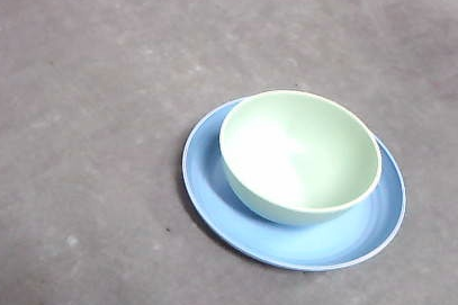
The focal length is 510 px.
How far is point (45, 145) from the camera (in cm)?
48.0
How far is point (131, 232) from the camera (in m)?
0.432
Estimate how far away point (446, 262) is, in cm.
44.8
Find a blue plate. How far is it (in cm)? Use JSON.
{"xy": [343, 241], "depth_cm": 43.6}
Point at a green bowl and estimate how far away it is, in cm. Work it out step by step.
Location: (302, 159)
Endpoints: (227, 172), (373, 137)
Size in pixels = sqrt((373 - 227)^2 + (172 - 137)^2) = 150 px
Real size: about 13.3 cm
Distance = focal length * real size / size in pixels = 510 * 13.3 / 150 = 45.2 cm
